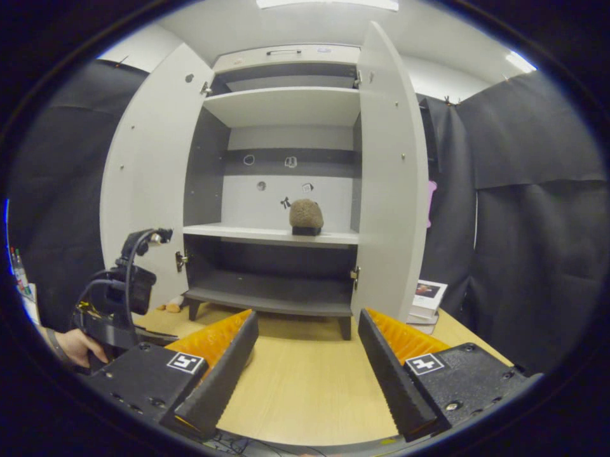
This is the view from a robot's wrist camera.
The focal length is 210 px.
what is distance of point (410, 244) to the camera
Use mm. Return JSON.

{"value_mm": 212}

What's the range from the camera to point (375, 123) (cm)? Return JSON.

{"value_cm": 33.2}

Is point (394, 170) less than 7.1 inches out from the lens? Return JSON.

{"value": false}

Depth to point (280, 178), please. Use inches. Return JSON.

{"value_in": 28.9}

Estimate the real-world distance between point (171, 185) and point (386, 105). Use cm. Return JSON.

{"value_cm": 51.3}

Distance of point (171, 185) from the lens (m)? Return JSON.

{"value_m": 0.425}

